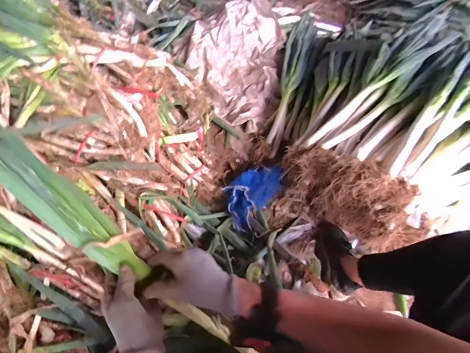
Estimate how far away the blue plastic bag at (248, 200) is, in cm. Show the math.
Edges: (278, 166), (234, 226)
Physical size ≈ 26.4 cm
Size in pixels = sqrt((278 - 234)^2 + (226 - 166)^2) = 74 px
Focal length ≈ 270 px
Depth = focal length * physical size / size in pixels = 270 * 26.4 / 74 = 96.3 cm
